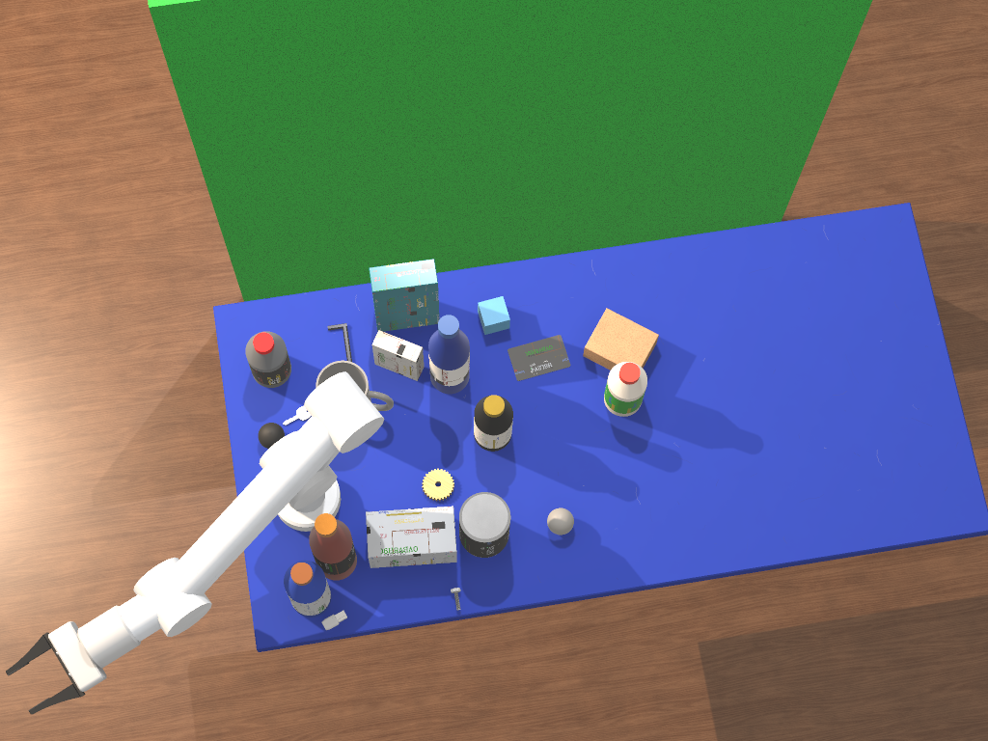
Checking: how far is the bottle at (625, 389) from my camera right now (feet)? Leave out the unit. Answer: 9.0
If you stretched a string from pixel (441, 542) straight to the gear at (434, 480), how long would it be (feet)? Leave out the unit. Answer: 0.4
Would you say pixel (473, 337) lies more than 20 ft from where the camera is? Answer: nope
